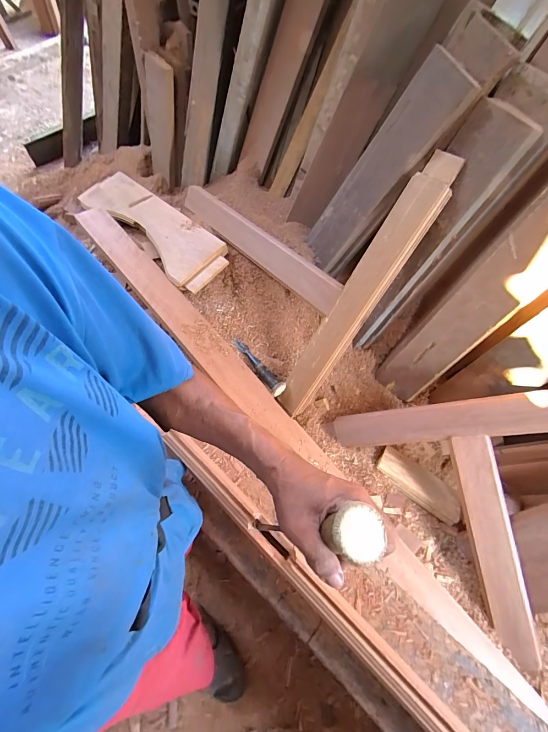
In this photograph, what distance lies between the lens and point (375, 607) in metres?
0.58

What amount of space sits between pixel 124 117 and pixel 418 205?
118.9 cm

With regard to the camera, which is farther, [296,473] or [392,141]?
[392,141]

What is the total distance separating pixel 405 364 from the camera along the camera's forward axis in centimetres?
93.4

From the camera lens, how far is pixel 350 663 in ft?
1.75

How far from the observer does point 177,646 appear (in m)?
0.54

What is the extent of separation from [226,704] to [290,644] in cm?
23.2

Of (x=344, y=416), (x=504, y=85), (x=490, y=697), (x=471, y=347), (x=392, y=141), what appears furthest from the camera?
(x=344, y=416)

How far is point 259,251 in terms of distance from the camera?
93.3cm

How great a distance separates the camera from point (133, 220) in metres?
1.08

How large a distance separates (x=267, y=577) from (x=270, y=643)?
65.1 cm

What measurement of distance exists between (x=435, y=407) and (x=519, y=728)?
0.55 m

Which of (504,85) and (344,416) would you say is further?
(344,416)

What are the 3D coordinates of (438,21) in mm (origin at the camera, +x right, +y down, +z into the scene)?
(325, -685, 684)

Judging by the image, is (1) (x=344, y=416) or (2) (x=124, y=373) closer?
(2) (x=124, y=373)

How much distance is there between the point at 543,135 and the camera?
1.905 ft

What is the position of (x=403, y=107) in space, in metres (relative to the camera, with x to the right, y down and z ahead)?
(0.272, -0.546, 0.721)

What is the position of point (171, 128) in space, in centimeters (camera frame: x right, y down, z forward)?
(-34.1, -78.9, 109.7)

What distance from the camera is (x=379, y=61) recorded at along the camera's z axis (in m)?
0.75

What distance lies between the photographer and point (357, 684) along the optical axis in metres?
0.52

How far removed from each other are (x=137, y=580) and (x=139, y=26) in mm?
1317

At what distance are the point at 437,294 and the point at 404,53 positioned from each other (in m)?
0.53

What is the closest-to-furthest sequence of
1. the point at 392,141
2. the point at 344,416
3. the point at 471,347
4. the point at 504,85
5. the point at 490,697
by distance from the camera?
the point at 490,697 → the point at 504,85 → the point at 392,141 → the point at 471,347 → the point at 344,416
